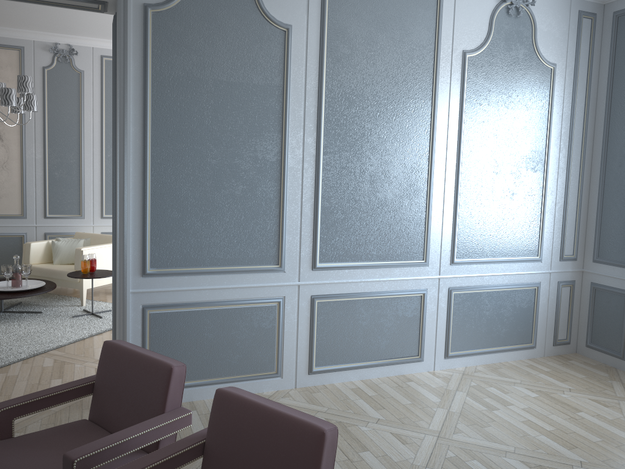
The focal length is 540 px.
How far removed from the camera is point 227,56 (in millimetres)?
3010

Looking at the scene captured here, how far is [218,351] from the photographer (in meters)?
3.16

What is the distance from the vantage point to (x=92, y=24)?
541cm

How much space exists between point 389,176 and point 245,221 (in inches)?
39.0

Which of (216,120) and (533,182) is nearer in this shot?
(216,120)

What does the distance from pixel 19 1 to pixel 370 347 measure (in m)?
2.83

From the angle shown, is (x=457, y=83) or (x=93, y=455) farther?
(x=457, y=83)

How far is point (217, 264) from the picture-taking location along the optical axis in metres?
3.10

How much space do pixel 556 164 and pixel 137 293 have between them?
10.1 feet

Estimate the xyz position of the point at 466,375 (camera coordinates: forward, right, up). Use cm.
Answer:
(370, 105, -103)

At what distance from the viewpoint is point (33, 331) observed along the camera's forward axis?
431 cm

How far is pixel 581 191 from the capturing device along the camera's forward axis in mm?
4102

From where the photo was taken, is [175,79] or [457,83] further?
[457,83]

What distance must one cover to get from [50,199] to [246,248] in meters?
3.85

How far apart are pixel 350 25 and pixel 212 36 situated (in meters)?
0.85

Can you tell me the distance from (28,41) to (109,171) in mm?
1582

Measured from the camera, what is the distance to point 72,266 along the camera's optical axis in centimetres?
545

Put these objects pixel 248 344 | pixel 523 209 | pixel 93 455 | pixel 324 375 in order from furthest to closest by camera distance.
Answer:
pixel 523 209
pixel 324 375
pixel 248 344
pixel 93 455

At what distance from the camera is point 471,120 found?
12.1 feet

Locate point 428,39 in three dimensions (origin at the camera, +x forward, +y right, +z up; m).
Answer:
(3.49, 0.75, 1.20)

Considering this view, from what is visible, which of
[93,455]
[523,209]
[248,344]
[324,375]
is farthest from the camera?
[523,209]

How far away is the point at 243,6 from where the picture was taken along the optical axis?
9.89 feet

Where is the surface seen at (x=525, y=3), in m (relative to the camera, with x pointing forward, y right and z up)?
(3.72, 1.47, 1.52)
